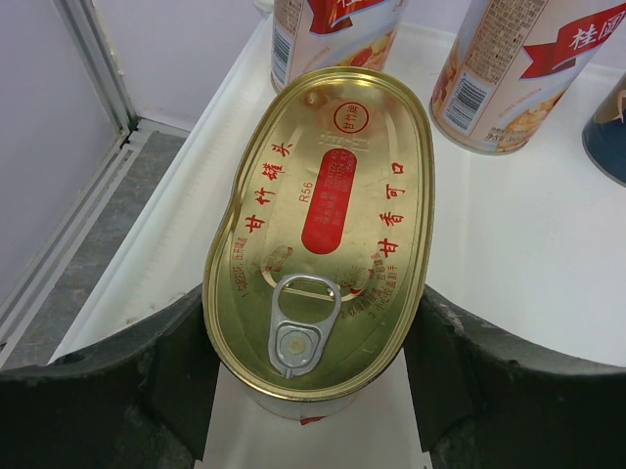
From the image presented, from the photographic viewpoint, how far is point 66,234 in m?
0.515

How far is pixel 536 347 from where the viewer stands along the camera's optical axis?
0.080 metres

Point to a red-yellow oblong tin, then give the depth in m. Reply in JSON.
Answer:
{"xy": [323, 216], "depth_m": 0.138}

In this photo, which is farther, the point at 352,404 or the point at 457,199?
the point at 457,199

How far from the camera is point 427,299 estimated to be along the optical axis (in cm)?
11.3

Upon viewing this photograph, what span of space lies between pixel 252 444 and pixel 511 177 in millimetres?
184

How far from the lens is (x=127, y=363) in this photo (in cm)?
7.0

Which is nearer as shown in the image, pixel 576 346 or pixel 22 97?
pixel 576 346

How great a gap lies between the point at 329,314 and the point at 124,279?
87 mm

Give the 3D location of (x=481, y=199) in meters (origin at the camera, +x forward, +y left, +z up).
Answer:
(0.200, -0.085, 0.018)

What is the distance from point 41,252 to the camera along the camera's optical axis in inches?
20.13

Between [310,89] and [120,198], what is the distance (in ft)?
1.541

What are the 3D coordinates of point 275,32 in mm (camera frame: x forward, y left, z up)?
(199, 23, 105)

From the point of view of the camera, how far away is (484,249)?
0.183 m

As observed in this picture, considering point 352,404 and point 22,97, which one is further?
point 22,97

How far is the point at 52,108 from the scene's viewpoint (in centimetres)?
49.8

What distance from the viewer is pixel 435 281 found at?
6.75 inches

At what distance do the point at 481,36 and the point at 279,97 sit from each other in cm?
10.0
